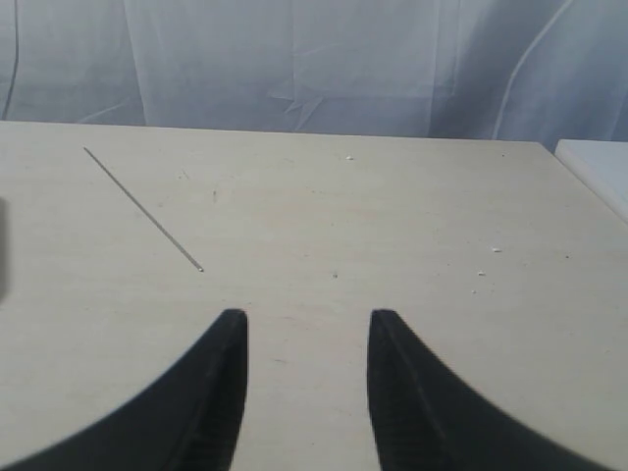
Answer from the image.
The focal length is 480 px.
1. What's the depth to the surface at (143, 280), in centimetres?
40.2 centimetres
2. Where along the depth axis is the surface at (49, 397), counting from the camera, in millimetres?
305 millimetres
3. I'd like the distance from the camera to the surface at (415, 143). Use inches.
26.3 inches
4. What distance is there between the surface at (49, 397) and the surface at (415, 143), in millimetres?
522 millimetres
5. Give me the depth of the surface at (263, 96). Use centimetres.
73.7 centimetres
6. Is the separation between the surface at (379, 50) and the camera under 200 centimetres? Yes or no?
Yes
